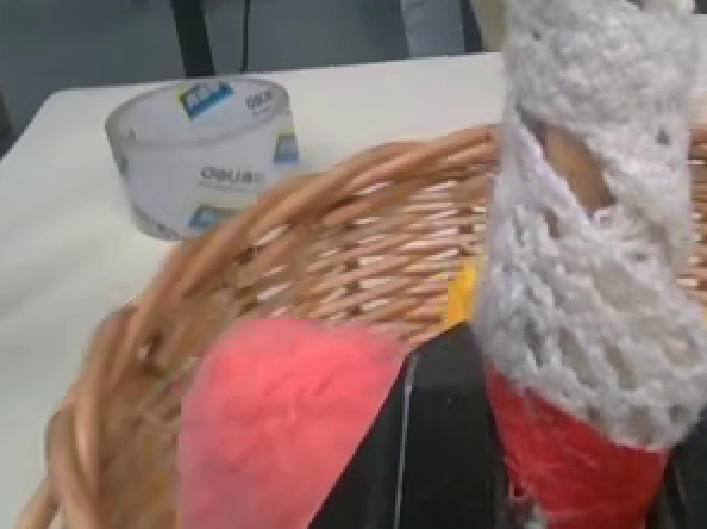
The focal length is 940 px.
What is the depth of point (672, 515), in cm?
6.4
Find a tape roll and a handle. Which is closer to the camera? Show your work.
Tape roll: pixel (201, 151), depth: about 41.6 cm
Handle: pixel (572, 499), depth: about 6.5 cm
Comparison: 6.5 < 41.6
Closer: handle
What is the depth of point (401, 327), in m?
0.25
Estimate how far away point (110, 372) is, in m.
0.17
